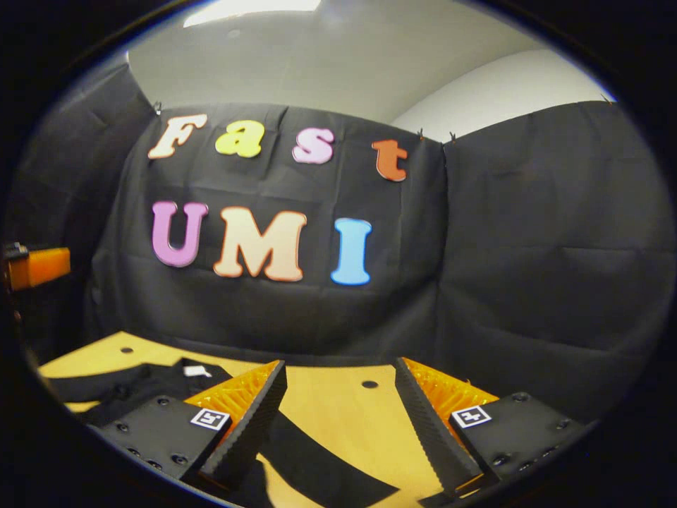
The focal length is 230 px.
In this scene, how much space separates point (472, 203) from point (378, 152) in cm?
55.8

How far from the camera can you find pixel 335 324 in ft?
3.017

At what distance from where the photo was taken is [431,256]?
1.073m

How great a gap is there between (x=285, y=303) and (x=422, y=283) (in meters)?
0.636

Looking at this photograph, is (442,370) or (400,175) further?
(400,175)

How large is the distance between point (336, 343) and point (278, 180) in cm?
83.7

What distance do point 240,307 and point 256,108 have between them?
114.7 cm

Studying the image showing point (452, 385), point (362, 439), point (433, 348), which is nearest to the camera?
point (452, 385)

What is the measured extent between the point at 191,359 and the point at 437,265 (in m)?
1.150

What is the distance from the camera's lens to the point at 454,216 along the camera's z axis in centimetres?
111.7

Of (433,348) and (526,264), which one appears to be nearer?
(526,264)

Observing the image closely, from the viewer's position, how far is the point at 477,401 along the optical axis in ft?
0.235

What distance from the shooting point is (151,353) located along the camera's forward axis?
21.32 inches

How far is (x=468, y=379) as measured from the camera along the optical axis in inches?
29.87

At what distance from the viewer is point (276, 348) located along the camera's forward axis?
86.3cm

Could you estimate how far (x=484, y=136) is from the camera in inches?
37.21

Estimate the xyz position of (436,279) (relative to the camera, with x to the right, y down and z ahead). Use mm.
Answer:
(491, 135, 1080)

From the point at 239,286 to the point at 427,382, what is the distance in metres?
0.875

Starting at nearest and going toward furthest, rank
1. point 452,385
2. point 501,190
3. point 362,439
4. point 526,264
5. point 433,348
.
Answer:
1. point 452,385
2. point 362,439
3. point 526,264
4. point 501,190
5. point 433,348

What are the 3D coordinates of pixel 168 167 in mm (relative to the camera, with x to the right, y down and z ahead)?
(-805, -498, 817)

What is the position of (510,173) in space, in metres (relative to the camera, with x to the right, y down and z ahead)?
(0.794, -0.453, 0.803)

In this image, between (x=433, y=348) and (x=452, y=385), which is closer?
(x=452, y=385)

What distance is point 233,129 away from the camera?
917 mm
